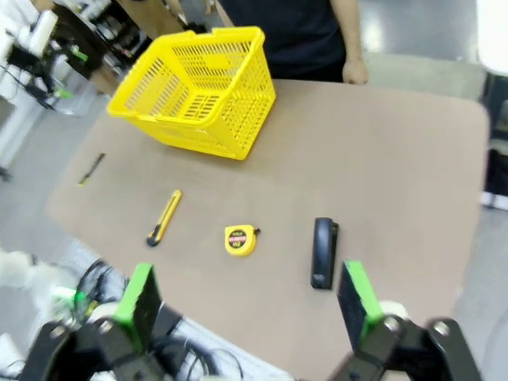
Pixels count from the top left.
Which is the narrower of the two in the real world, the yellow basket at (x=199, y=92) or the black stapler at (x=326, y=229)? black stapler
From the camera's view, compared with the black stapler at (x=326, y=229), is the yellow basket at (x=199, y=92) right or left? left
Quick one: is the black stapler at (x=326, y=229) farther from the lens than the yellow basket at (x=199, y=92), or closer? closer
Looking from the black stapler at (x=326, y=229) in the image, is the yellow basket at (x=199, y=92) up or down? up
